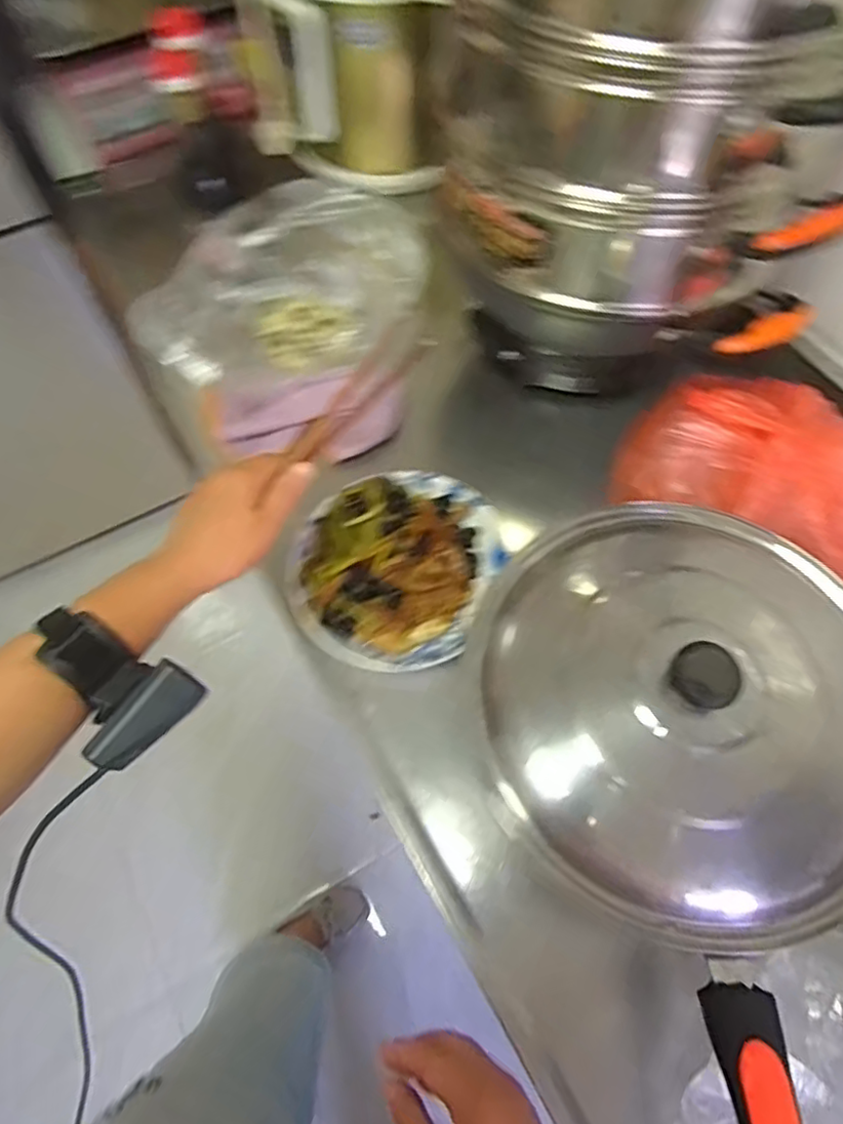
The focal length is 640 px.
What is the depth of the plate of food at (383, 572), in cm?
59.0
